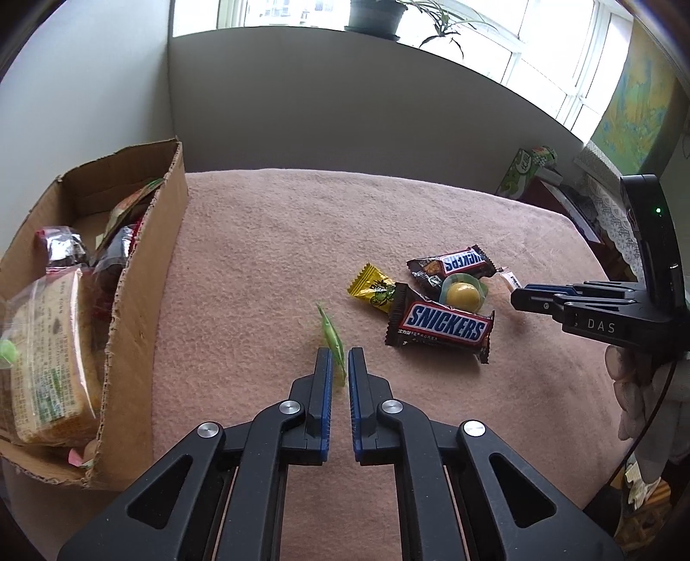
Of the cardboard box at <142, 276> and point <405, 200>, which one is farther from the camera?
Looks like point <405, 200>.
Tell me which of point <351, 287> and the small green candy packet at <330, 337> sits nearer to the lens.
The small green candy packet at <330, 337> is the nearer one.
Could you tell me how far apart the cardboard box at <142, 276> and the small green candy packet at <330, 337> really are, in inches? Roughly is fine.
The distance is about 4in.
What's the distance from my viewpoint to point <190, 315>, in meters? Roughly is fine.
Roughly 0.15m.
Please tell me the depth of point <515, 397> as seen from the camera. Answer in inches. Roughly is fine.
About 6in.
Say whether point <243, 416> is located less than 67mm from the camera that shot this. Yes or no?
no
